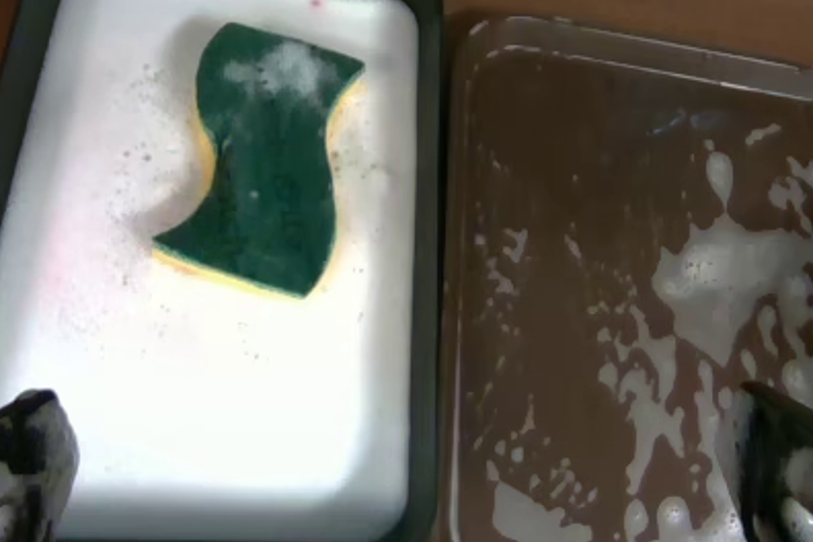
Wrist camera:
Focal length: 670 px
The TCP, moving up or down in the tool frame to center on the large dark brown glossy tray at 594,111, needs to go 5.3 centimetres down.
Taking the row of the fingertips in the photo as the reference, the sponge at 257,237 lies above it.
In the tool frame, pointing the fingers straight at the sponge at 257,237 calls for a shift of 5.9 centimetres left and 6.8 centimetres down.
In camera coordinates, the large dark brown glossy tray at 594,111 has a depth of 37.2 centimetres.
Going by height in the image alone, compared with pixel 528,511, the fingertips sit higher.
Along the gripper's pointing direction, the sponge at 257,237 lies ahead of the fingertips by 16.9 centimetres.
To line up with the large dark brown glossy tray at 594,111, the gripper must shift right.
